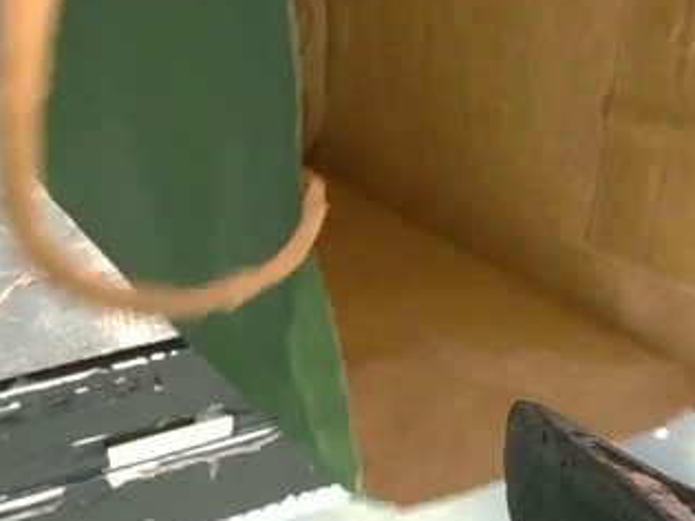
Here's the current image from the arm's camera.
Input: Taking the surface at column 482, row 367 as the closer one, how much farther is the surface at column 477, row 62, in m? Just the number.
Output: 0.053
Input: Taking the surface at column 435, row 462 as the closer one, how much farther is the surface at column 102, row 376, in m? Just the number.
Output: 0.242
Input: Taking the surface at column 563, row 43 as the closer one, how much farther is the surface at column 175, row 460, in m? Just the number.
Output: 0.226
